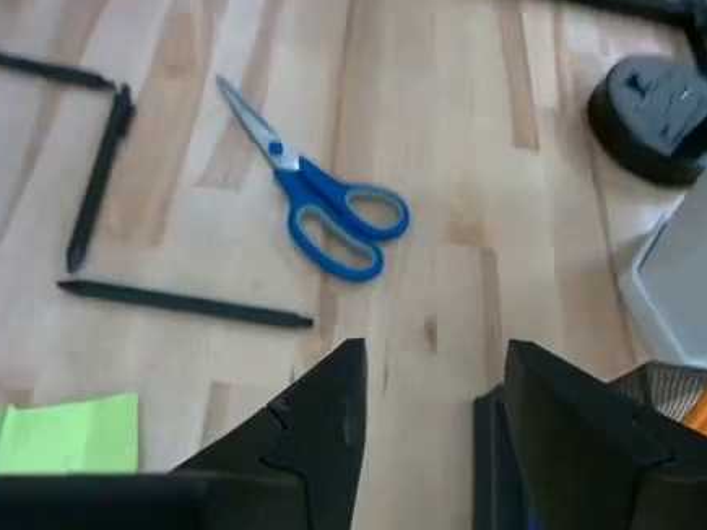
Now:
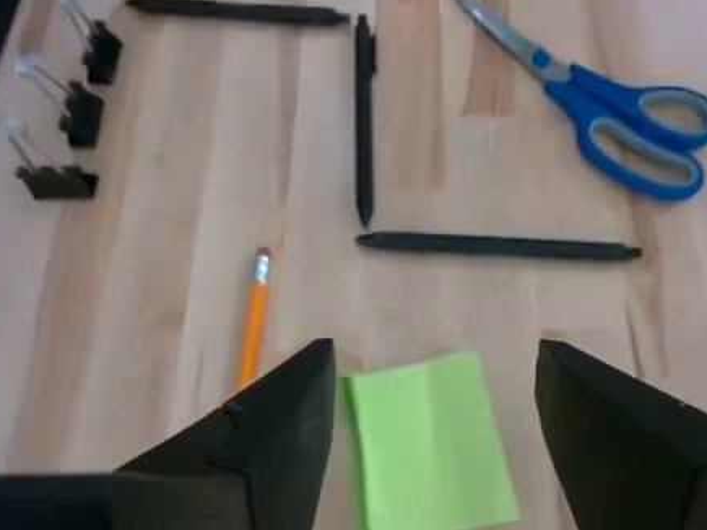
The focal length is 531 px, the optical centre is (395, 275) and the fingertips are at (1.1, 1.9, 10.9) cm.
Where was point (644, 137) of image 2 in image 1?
[341, 226]
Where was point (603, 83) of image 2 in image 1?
[322, 176]
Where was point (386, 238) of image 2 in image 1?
[88, 286]
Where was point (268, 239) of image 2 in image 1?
out of view
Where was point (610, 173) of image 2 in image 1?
[308, 252]
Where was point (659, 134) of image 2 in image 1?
[356, 225]
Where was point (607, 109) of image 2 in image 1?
[319, 199]
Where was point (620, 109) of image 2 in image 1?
[330, 200]
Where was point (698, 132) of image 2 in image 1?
[387, 228]
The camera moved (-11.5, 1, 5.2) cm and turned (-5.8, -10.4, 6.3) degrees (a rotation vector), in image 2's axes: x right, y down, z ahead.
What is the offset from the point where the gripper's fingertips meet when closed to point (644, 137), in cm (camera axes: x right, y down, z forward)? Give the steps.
Match in image 1: (341, 226)
Lens distortion: small
With the camera's turn undone = (341, 226) rotated by (5.8, 10.4, -6.3) degrees = (429, 172)
Shift in x = 429 - 644 = -215 px
Pixels from centre = 429 - 395 = 34 px
Depth = (focal length × move right - pixels from centre × move ahead) / shift = (531 × (-11.5) - 34 × 5.2) / (-215) = (-6106.5 - 176.8) / (-215) = -6283.3 / (-215) = 29.2 cm
Right of the camera ≈ 13.9 cm
Down from the camera ≈ -7.7 cm
From the fingertips = (right, down, depth) - fingertips = (13.9, -7.7, 29.2) - (1.1, 1.9, 10.9) = (12.8, -9.6, 18.3) cm
Would the fingertips close on that exact spot? no
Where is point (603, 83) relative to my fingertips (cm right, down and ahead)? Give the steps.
Match in image 1: (322, 176)
Lens distortion: small
With the camera's turn undone = (322, 176) rotated by (5.8, 10.4, -6.3) degrees = (405, 124)
Shift in x = 405 - 603 = -198 px
Pixels from centre = 405 - 395 = 10 px
Depth = (focal length × move right - pixels from centre × move ahead) / shift = (531 × (-11.5) - 10 × 5.2) / (-198) = (-6106.5 - 52) / (-198) = -6158.5 / (-198) = 31.1 cm
Right of the camera = (x - centre x) × depth / focal length = (603 - 395) × 31.1 / 531 = 12.2 cm
Down from the camera = (y - centre y) × depth / focal length = (83 - 275) × 31.1 / 531 = -11.2 cm
From the fingertips = (right, down, depth) - fingertips = (12.2, -11.2, 31.1) - (1.1, 1.9, 10.9) = (11.1, -13.1, 20.2) cm
Would the fingertips close on that exact spot? no
